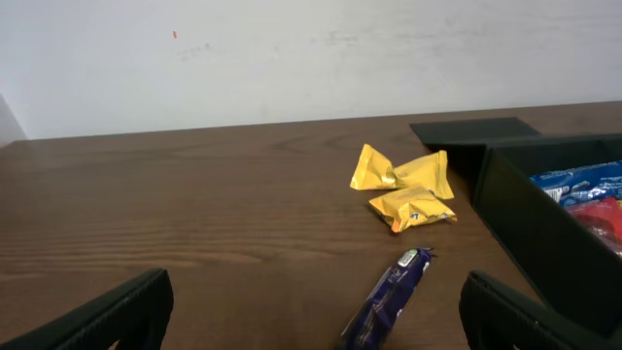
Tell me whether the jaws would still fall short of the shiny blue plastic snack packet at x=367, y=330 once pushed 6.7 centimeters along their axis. Yes.
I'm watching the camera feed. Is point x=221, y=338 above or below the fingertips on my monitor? Below.
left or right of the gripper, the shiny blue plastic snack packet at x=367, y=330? right
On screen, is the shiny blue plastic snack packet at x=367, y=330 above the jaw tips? No.
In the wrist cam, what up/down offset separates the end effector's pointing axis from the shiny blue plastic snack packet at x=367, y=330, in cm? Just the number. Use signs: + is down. +12.9
